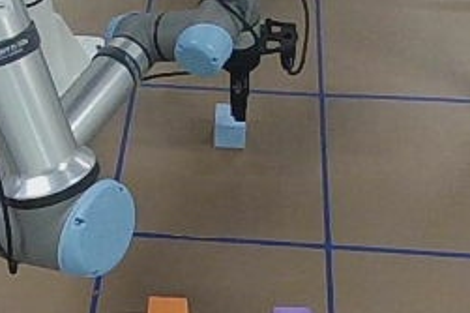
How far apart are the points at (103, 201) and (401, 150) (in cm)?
79.2
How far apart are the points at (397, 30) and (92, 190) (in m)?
1.081
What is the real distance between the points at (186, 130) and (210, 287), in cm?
38.0
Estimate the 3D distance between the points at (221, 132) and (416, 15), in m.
0.629
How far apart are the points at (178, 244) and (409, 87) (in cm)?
63.8
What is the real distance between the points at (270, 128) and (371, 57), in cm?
32.3
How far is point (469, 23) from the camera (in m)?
1.602
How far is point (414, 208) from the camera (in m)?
1.285
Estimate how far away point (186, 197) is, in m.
1.295
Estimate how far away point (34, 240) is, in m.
0.797
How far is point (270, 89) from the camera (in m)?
1.464
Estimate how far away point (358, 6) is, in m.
1.635
